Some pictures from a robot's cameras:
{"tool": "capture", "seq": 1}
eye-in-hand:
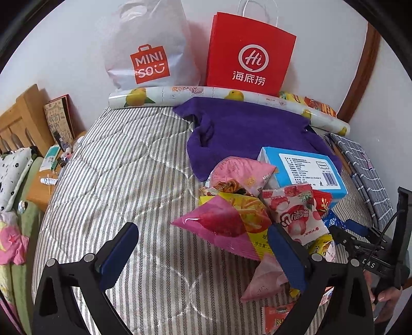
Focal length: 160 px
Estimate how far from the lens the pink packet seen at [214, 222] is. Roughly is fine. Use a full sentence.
In this image, the depth of the pink packet seen at [214, 222] is roughly 0.13 metres.
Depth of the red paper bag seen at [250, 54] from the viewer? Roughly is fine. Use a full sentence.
Looking through the camera, the red paper bag seen at [250, 54] is about 0.30 metres away.
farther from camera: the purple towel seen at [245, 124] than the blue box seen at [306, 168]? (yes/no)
Yes
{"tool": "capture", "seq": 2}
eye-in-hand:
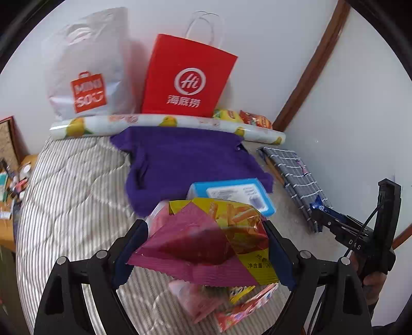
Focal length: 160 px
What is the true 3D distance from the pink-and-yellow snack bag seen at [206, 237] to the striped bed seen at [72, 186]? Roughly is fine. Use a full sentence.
As the crow flies, the pink-and-yellow snack bag seen at [206, 237] to the striped bed seen at [72, 186] is 0.29 metres.
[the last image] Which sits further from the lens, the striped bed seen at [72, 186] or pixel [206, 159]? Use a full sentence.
Ranking pixel [206, 159] and the striped bed seen at [72, 186] by depth, the farther comes out as pixel [206, 159].
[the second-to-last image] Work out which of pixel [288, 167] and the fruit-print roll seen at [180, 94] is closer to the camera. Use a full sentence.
Looking at pixel [288, 167] and the fruit-print roll seen at [180, 94], what sits nearer the lens is pixel [288, 167].
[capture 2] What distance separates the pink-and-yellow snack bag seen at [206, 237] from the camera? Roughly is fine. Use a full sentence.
The pink-and-yellow snack bag seen at [206, 237] is at a depth of 0.09 metres.
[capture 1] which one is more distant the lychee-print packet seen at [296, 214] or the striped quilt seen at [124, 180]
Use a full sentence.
Depth comparison of the lychee-print packet seen at [296, 214] and the striped quilt seen at [124, 180]: the farther is the striped quilt.
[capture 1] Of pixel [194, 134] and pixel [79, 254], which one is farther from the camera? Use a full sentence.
Comparing pixel [79, 254] with pixel [194, 134], the object at greater depth is pixel [194, 134].
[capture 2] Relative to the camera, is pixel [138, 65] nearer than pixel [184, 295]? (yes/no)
No
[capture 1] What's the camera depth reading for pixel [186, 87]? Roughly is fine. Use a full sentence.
The range from the camera to pixel [186, 87] is 0.34 metres.
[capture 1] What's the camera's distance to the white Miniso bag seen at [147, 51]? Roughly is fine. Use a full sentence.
Along the camera's viewing axis, the white Miniso bag seen at [147, 51] is 0.27 metres out.
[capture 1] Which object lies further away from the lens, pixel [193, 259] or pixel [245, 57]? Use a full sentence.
Of pixel [193, 259] and pixel [245, 57], the one with the larger depth is pixel [245, 57].
